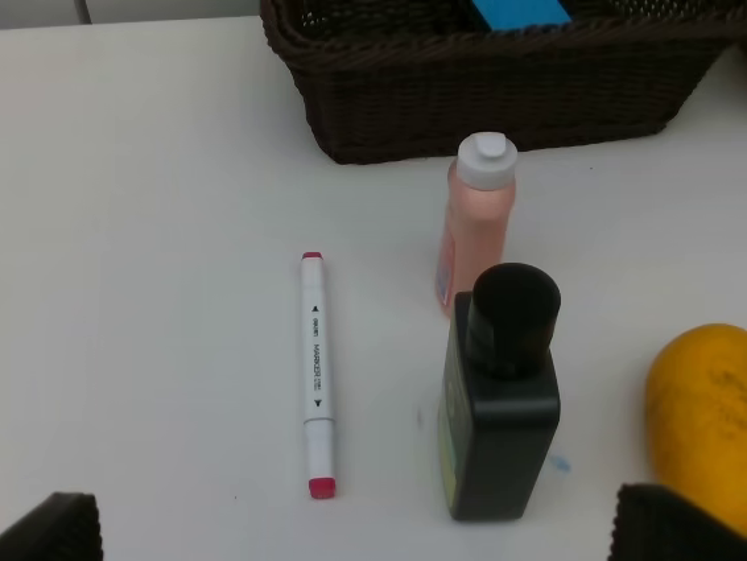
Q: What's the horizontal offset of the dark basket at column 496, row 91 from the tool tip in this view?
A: 9.8 centimetres to the right
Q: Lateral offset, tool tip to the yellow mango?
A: 16.1 centimetres to the right
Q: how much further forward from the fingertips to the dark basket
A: 39.4 centimetres
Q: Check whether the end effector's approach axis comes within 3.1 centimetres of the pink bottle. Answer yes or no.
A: no
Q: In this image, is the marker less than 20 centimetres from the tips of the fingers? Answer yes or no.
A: no
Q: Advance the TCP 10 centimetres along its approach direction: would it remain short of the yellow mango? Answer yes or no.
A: yes
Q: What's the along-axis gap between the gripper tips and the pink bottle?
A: 27.3 centimetres
